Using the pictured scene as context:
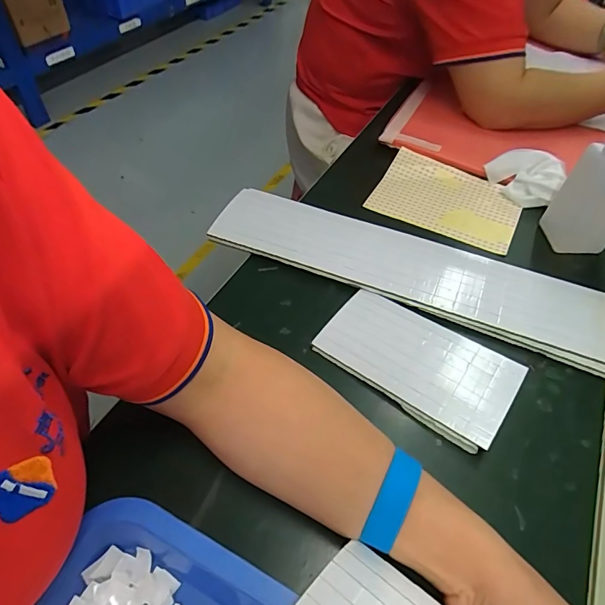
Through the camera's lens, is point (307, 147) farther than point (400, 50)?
Yes

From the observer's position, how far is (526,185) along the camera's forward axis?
52.2 cm

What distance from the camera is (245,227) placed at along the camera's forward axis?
1.529 ft

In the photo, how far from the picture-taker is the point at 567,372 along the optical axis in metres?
0.38

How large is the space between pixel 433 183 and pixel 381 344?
274 millimetres

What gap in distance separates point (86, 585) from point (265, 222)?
34.9 cm

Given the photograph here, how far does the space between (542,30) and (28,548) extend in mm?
1138

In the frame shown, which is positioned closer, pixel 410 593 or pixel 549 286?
pixel 410 593

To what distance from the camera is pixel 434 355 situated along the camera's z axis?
373 millimetres

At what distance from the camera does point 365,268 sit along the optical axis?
43.0 cm

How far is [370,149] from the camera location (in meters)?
0.59

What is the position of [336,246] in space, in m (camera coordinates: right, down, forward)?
(0.035, -0.059, 0.449)

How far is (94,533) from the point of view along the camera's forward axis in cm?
26.4

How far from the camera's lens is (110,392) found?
0.25 m

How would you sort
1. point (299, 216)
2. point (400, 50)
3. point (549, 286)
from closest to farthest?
1. point (549, 286)
2. point (299, 216)
3. point (400, 50)

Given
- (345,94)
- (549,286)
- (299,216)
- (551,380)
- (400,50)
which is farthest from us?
(345,94)

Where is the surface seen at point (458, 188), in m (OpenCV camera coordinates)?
(0.199, -0.145, 0.544)

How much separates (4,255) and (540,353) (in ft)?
1.32

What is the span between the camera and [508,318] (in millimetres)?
399

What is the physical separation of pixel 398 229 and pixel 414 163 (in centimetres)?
14.2

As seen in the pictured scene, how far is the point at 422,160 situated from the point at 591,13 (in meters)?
0.63

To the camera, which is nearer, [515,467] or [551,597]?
[551,597]

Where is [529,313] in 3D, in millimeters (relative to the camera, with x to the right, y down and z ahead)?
(213, 10, 401)
